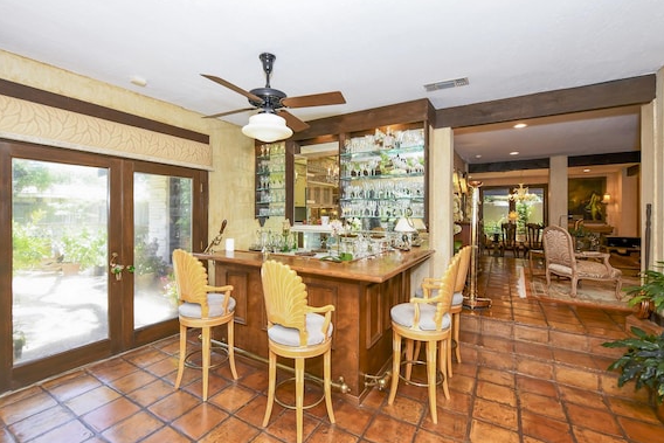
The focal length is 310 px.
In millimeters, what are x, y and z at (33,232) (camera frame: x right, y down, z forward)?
(-2715, 95, 2703)

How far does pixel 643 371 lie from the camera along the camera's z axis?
2.25 metres

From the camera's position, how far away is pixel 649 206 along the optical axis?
3095 mm

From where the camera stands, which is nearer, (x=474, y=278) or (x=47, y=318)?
(x=47, y=318)

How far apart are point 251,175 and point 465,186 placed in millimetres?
5002

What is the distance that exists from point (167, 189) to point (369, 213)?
8.48 feet

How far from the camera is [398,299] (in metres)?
3.19

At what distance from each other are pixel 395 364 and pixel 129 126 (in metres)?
3.50

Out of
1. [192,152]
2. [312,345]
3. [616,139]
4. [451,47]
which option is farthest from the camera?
[616,139]

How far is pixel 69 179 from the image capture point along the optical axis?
291 cm

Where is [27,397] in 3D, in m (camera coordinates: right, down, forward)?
(-2.49, 1.44, 2.45)

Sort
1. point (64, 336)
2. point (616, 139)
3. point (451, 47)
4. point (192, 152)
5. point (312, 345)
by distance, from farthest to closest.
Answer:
point (616, 139), point (192, 152), point (64, 336), point (451, 47), point (312, 345)

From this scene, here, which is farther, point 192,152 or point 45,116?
point 192,152

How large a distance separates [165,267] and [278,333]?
2.42 metres

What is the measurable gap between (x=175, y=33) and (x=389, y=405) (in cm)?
323

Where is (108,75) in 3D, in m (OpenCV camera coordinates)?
(-2.18, -1.42, 2.89)

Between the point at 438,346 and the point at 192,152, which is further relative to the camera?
the point at 192,152

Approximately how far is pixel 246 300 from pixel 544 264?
23.1ft

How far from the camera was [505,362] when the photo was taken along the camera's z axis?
9.97ft

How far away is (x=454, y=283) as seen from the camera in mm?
2305

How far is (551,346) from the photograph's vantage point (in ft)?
10.6

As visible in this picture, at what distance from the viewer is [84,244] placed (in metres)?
3.05

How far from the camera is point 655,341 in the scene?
2.36m
